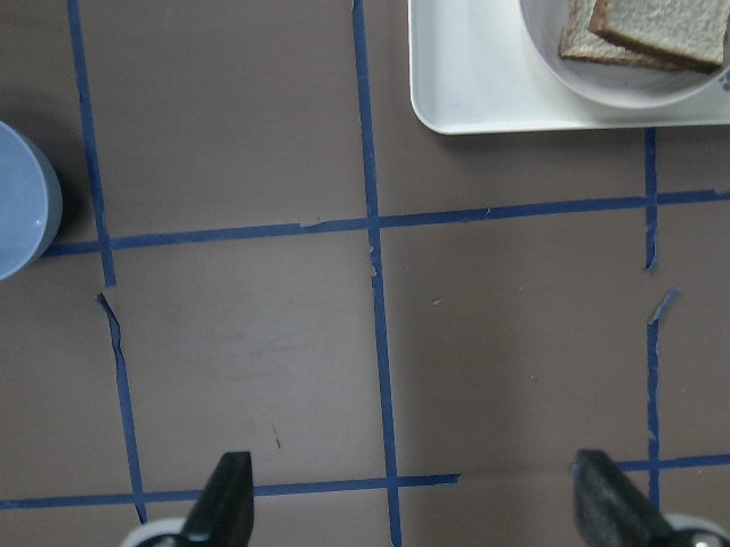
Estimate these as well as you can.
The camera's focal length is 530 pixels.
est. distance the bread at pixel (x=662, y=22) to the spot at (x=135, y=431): 56.3 cm
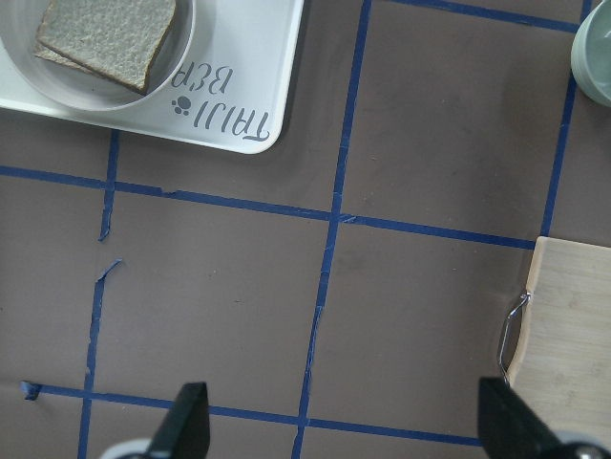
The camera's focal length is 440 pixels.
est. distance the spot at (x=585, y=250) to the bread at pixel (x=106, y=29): 54.5 cm
